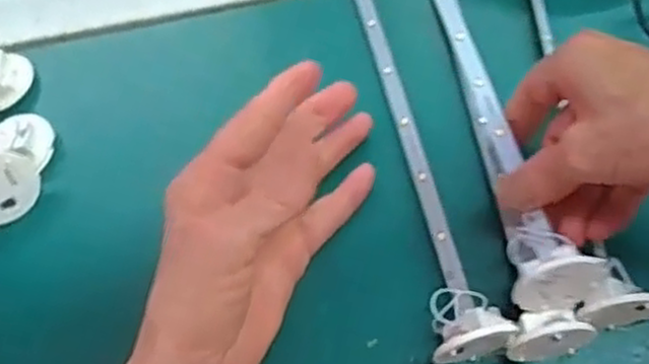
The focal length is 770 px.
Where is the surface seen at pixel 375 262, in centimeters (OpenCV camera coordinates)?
(2.6, 3.9, 37.4)

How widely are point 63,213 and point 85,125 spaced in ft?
0.168

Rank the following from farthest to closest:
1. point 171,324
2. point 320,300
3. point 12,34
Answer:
point 12,34 > point 320,300 > point 171,324

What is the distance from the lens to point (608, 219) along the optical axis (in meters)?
0.333

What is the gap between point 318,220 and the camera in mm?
375

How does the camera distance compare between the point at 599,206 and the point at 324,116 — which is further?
the point at 324,116

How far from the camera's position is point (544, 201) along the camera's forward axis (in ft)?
1.075

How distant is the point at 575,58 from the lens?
30.7cm

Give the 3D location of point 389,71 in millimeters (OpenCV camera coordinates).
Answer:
(36, -59, 406)

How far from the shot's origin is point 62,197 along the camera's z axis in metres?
0.432

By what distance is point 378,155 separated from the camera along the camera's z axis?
1.294 feet

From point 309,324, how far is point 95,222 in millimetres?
143

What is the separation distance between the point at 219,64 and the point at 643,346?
0.271m

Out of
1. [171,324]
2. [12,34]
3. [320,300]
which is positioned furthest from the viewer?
[12,34]

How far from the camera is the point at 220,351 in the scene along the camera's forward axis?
320 mm

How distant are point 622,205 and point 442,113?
114 mm

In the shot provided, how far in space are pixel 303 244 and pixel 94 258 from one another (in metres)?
0.132

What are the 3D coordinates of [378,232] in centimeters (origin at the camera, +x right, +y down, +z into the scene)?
(2.8, 2.5, 37.9)

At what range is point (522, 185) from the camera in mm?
334

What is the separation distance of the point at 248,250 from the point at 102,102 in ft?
0.592

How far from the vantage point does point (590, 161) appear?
28.7cm
